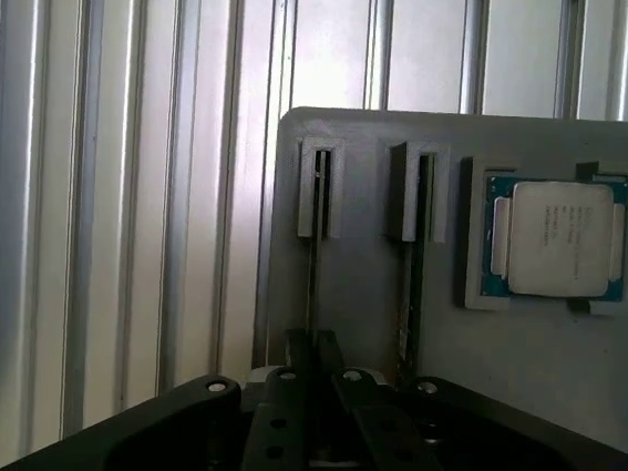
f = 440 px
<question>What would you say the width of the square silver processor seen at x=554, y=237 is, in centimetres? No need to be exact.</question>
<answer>Roughly 4 cm.</answer>
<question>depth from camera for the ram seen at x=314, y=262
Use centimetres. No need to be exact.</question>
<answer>17 cm.</answer>
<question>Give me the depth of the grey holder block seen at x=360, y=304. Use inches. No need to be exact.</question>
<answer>7 in from the camera.</answer>
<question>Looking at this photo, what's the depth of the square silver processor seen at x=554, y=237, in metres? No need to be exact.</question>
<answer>About 0.16 m from the camera.</answer>
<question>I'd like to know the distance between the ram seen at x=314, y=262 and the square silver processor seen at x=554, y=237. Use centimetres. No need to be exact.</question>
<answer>approx 9 cm</answer>
